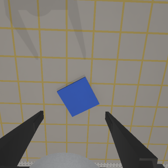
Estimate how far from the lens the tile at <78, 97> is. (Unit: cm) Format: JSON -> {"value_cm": 27.3}
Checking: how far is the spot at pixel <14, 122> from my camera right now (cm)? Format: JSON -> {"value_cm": 29.2}
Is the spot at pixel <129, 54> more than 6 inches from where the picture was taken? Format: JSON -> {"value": true}
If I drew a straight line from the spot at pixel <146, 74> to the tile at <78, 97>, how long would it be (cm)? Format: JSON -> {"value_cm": 17.1}
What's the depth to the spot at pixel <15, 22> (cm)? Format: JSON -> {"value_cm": 23.0}
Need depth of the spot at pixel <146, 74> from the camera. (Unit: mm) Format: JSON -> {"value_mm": 272}
